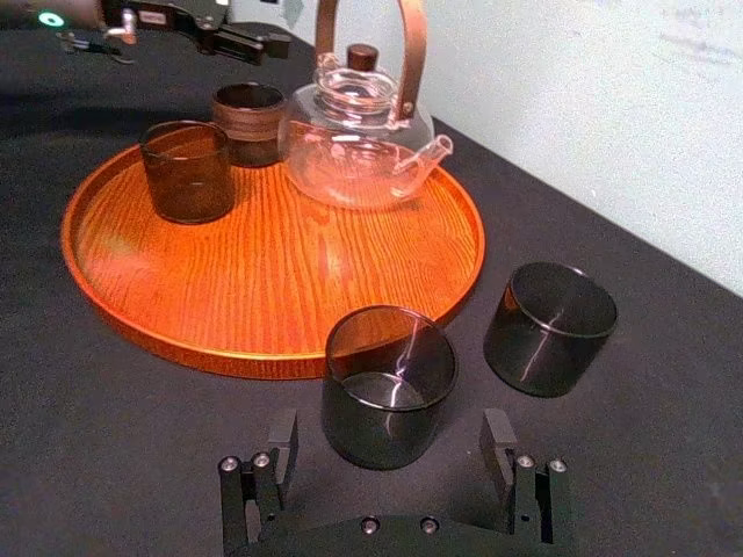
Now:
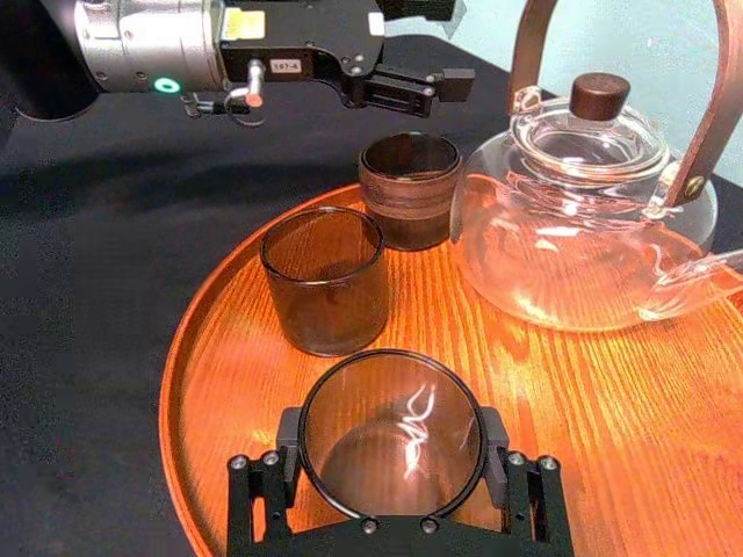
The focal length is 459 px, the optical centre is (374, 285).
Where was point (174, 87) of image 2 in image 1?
[57, 22]
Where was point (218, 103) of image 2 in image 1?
[93, 43]
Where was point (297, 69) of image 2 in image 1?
[162, 21]
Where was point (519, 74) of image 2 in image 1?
[320, 44]
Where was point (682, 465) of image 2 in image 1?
[407, 267]
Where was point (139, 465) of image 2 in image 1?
[48, 286]
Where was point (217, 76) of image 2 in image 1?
[96, 16]
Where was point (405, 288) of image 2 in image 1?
[248, 188]
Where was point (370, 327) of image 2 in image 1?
[221, 204]
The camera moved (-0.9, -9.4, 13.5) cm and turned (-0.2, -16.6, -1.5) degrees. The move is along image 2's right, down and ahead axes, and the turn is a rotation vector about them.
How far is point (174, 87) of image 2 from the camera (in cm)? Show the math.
In image 1: (57, 22)
Lens distortion: small
Corrected for the turn = (57, 22) rotated by (0.2, 16.6, 1.5) degrees = (230, 50)
Disparity in x = 230 - 174 = 56 px
Pixels from centre = 230 - 374 = -144 px
Depth = (focal length · move right - pixels from centre · move ahead) / disparity = (459 · (-0.9) - (-144) · 13.5) / 56 = (-413.1 - (-1944)) / 56 = 1530.9 / 56 = 27.3 cm
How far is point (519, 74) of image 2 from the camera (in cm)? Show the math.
In image 1: (320, 44)
Lens distortion: small
Corrected for the turn = (320, 44) rotated by (0.2, 16.6, 1.5) degrees = (461, 40)
Disparity in x = 461 - 519 = -58 px
Pixels from centre = 461 - 374 = 87 px
Depth = (focal length · move right - pixels from centre · move ahead) / disparity = (459 · (-0.9) - 87 · 13.5) / (-58) = (-413.1 - 1174.5) / (-58) = -1587.6 / (-58) = 27.4 cm
